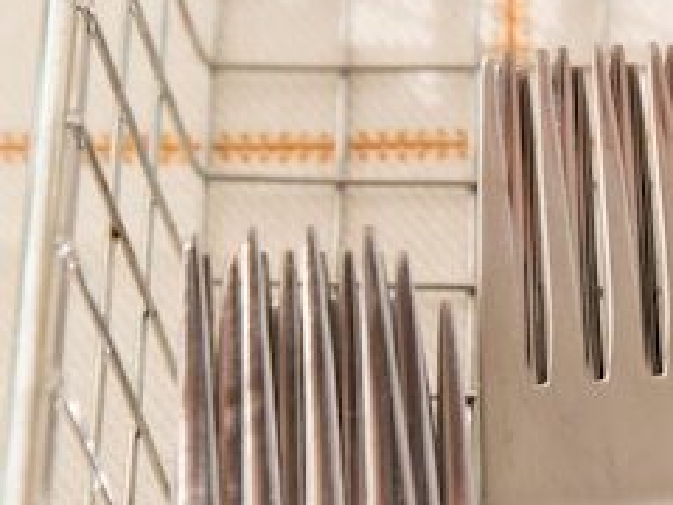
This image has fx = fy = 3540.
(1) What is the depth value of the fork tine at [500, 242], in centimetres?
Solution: 37.3cm
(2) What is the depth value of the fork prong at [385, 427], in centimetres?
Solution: 35.8cm
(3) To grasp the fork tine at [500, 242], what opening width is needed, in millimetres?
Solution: 4mm
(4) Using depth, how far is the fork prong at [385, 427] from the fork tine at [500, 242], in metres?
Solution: 0.027m
